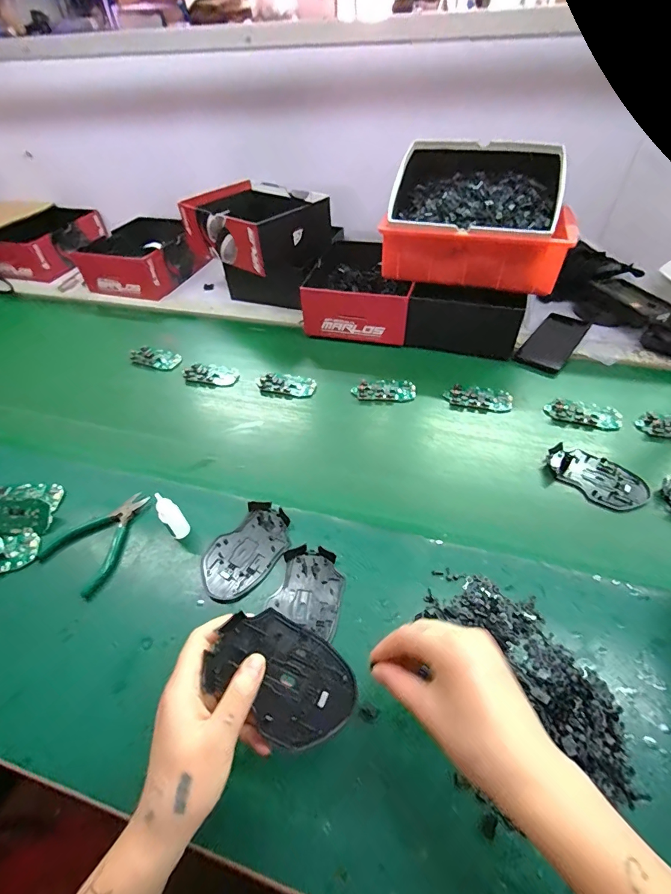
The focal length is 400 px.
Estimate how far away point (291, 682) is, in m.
0.304
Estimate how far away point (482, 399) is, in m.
0.603
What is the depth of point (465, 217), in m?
0.586
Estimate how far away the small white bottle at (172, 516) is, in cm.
45.0
